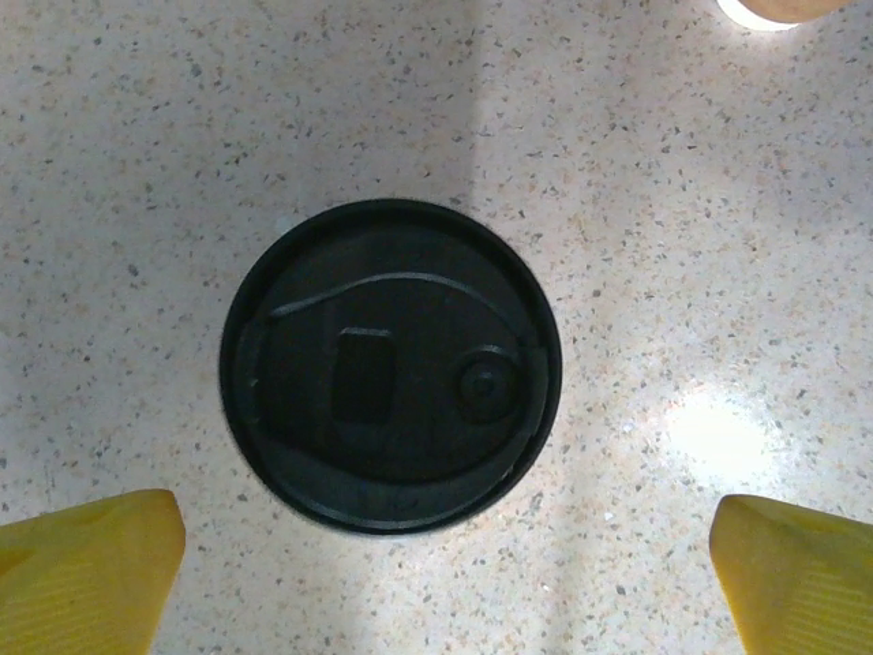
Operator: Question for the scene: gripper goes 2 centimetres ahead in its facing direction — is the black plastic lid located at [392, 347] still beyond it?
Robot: yes
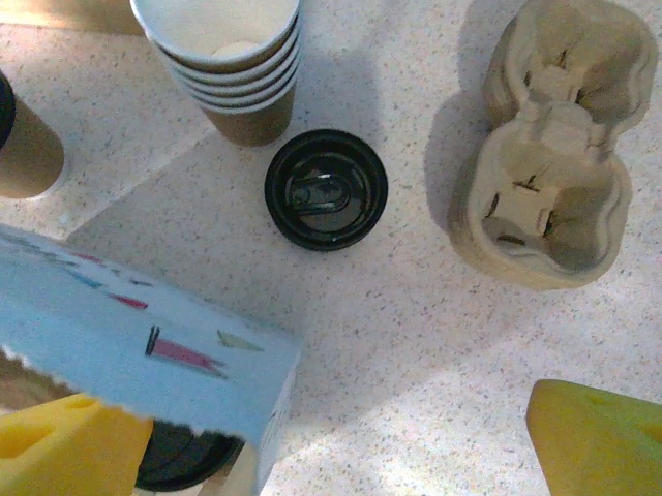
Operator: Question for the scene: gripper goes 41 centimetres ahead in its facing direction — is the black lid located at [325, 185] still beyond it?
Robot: no
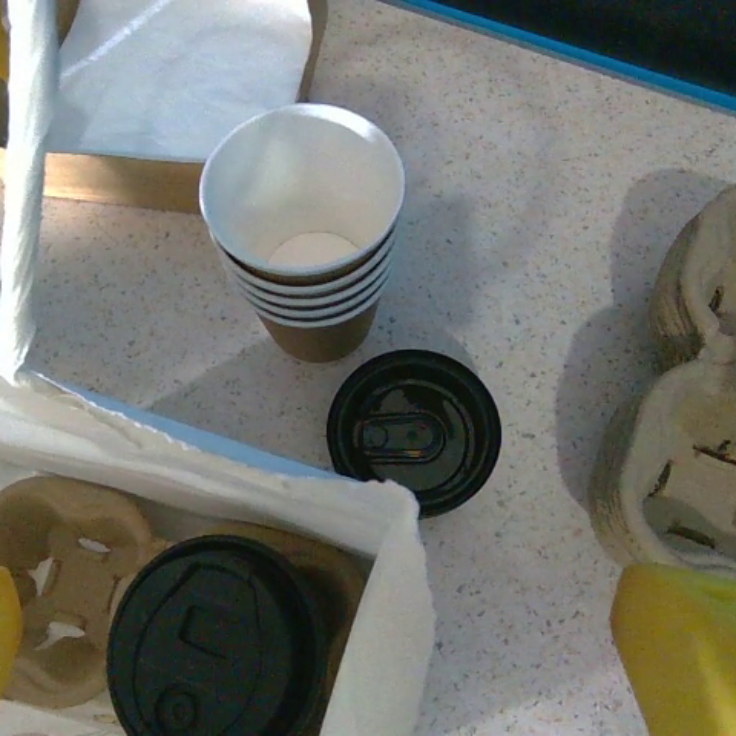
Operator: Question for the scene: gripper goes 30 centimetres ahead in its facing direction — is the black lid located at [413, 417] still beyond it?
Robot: no
